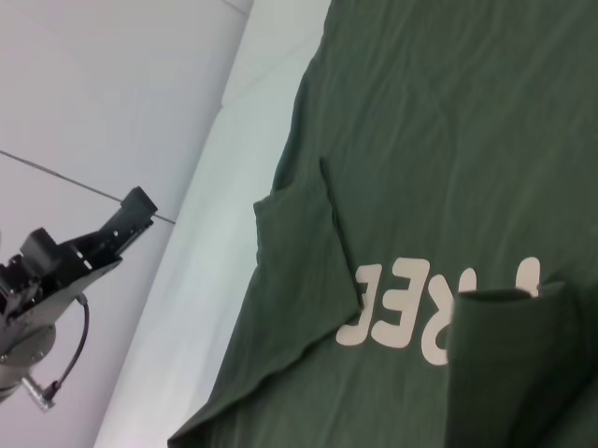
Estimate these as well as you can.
Operator: What's the distance to the point at 304,303 from the camera position? Tell me briefly.
Robot: 0.421m.
Operator: Where along the depth axis is the point at 110,172, counting from the camera? Tell me briefly.
Robot: Roughly 0.886m.
Operator: which is nearer, the point at 523,175 or the shirt near 448,121
Tell me briefly.
Robot: The closer one is the point at 523,175.
Operator: What's the z-distance of the point at 365,333 from the camera? Tell me briefly.
Robot: Somewhere near 0.348m.
Operator: Is it more than 0.3m from the camera to the point at 45,427? Answer yes or no.
Robot: yes
Operator: Now find how far the shirt near 448,121 is from the point at 365,333. Tell me briefly.
Robot: Looks like 0.142m.
